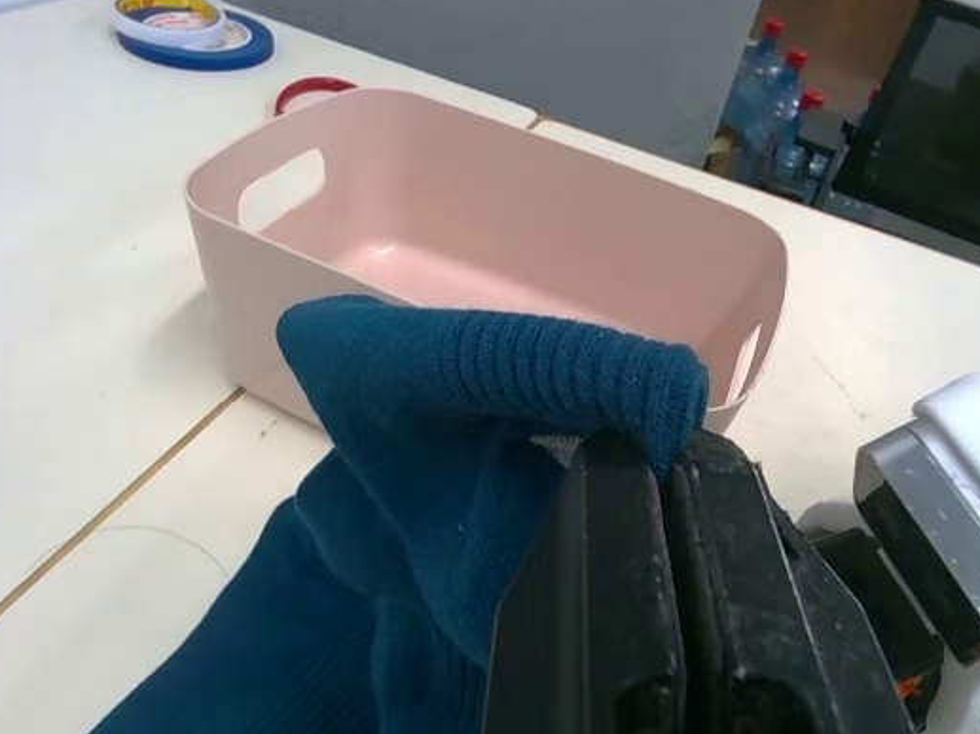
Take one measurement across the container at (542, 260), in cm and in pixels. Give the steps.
Actual size ≈ 25.1 cm
Opposite edges: (200, 251), (785, 267)
Size in the image = √((785 - 200)² + (267 - 251)²) = 585 px
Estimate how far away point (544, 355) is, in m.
0.089
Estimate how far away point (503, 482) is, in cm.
10.5
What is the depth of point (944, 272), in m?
0.588
